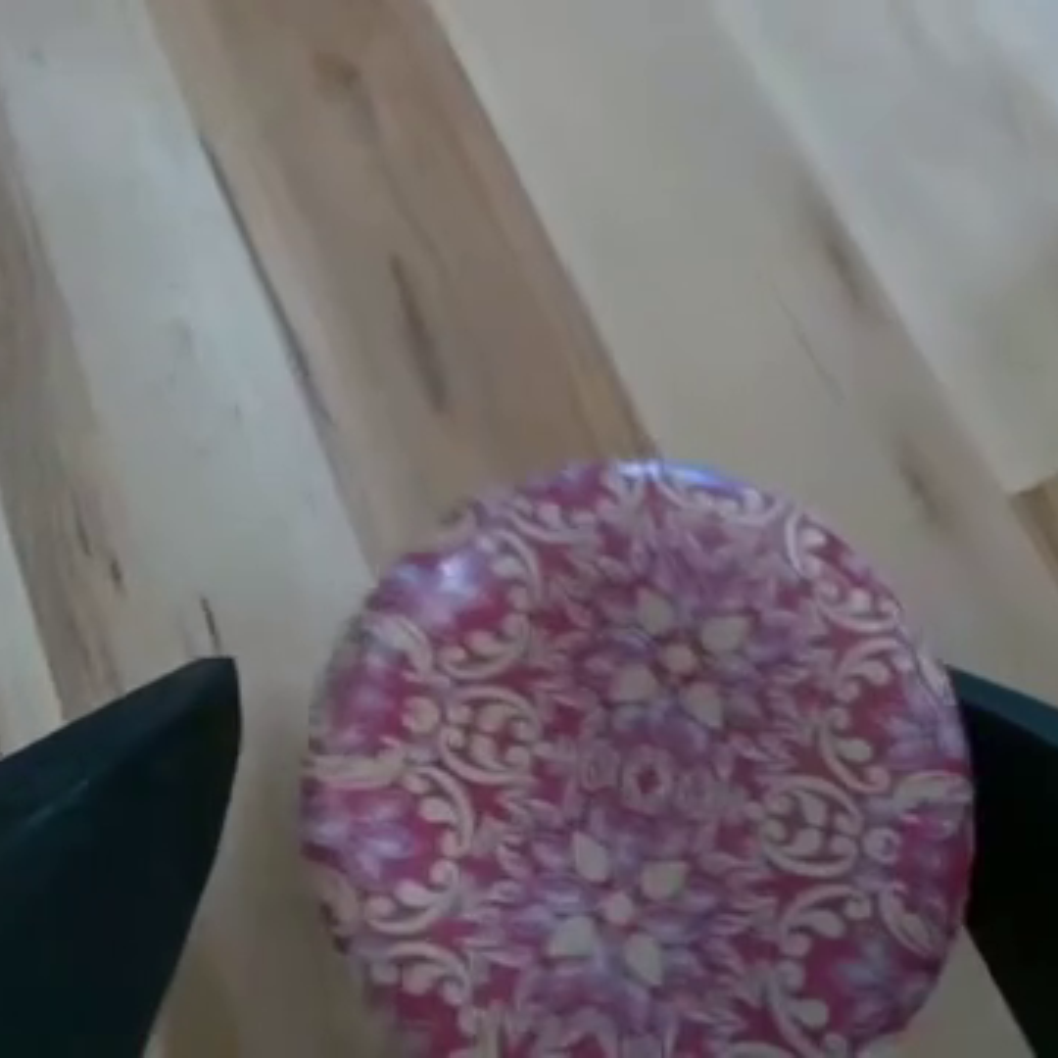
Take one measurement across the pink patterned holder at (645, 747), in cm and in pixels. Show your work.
Actual span ≈ 5.6 cm
Edges: (310, 759), (968, 759)
Span in pixels = 968 - 310 = 658 px
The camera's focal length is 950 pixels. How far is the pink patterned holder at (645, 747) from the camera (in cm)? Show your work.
Distance = focal length × actual span / span in pixels = 950 × 5.6 / 658 = 8.1 cm
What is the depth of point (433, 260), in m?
0.14
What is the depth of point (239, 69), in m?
0.15
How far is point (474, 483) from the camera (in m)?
0.13
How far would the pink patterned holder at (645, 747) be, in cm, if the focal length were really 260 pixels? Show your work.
Distance = focal length × actual span / span in pixels = 260 × 5.6 / 658 = 2.2 cm
